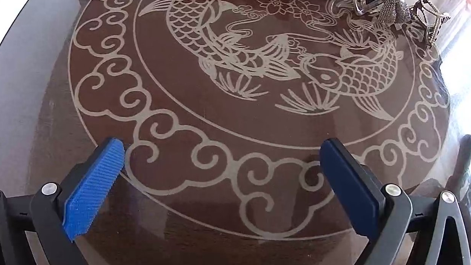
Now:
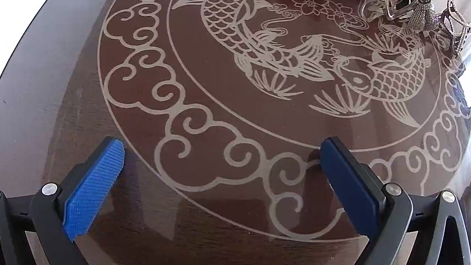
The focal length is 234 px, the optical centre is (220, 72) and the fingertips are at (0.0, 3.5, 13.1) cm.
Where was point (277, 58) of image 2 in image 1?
[242, 60]
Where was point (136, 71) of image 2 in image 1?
[104, 79]
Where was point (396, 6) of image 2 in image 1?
[366, 1]
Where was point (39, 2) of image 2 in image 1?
[13, 14]
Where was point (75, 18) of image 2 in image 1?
[48, 29]
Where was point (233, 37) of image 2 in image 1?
[198, 41]
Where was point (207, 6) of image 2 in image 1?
[172, 12]
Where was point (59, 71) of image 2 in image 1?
[33, 84]
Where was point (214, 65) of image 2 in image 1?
[179, 69]
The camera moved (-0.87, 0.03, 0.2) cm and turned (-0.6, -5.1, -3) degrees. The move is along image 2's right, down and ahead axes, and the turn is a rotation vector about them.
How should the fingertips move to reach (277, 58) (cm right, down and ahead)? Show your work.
Match in image 1: (242, 60)
Lens distortion: too large to triangulate
Depth ≈ 14.6 cm
Right of the camera = (x - centre x) · depth / focal length = (277 - 220) · 14.6 / 234 = 3.6 cm
Down from the camera = (y - centre y) · depth / focal length = (58 - 72) · 14.6 / 234 = -0.9 cm
From the fingertips = (right, down, depth) - fingertips = (3.6, -0.9, 14.6) - (0.0, 3.5, 13.1) = (3.6, -4.4, 1.5) cm
Is that point where the fingertips would close? no
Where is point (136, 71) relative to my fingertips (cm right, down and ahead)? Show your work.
Match in image 1: (104, 79)
Lens distortion: too large to triangulate
Depth ≈ 14.1 cm
Right of the camera ≈ -5.3 cm
Down from the camera ≈ -0.1 cm
From the fingertips = (right, down, depth) - fingertips = (-5.3, -0.1, 14.1) - (0.0, 3.5, 13.1) = (-5.3, -3.6, 1.0) cm
Is that point where the fingertips would close? no
